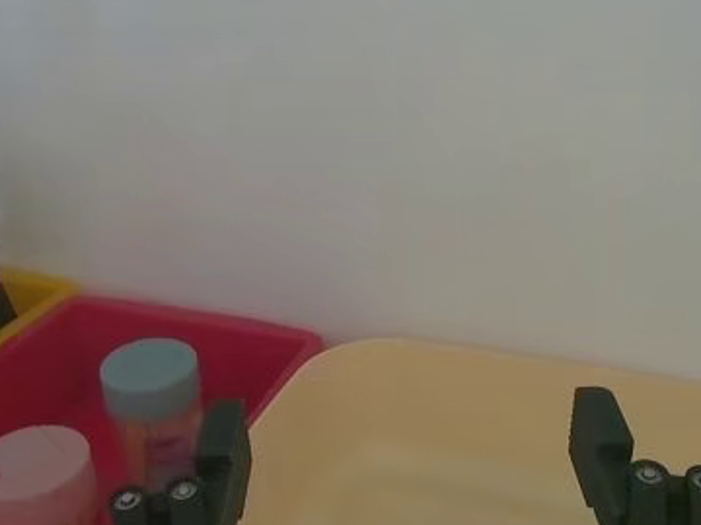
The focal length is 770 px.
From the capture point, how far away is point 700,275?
37.1 cm

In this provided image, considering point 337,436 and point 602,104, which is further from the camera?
point 337,436

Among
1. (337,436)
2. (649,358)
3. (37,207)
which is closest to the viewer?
(649,358)

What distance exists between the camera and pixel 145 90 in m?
0.454

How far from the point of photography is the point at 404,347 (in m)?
0.432

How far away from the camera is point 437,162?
401 millimetres

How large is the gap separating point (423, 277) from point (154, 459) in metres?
0.176

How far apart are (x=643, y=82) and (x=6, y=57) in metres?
0.375

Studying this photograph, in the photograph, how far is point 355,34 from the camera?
38.8 cm

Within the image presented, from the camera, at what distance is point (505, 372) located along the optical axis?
41.9cm

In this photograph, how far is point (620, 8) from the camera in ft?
1.092

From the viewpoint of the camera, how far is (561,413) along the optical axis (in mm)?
417

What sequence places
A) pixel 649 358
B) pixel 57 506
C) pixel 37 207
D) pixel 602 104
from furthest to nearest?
pixel 37 207, pixel 649 358, pixel 602 104, pixel 57 506

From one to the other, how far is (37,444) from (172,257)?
0.181m

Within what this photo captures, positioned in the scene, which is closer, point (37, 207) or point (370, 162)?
point (370, 162)

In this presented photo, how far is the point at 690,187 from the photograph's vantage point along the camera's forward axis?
355mm

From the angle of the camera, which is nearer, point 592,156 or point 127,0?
point 592,156

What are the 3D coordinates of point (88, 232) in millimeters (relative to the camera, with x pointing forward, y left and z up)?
(520, 175, 20)

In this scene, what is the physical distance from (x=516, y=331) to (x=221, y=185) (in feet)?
0.637

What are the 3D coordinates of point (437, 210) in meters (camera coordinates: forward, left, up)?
(0.414, -0.047, 0.028)

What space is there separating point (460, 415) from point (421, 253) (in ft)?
0.315

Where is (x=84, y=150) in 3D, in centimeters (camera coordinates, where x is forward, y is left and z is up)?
(49.0, 16.7, 7.1)

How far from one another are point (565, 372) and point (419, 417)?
0.089 metres
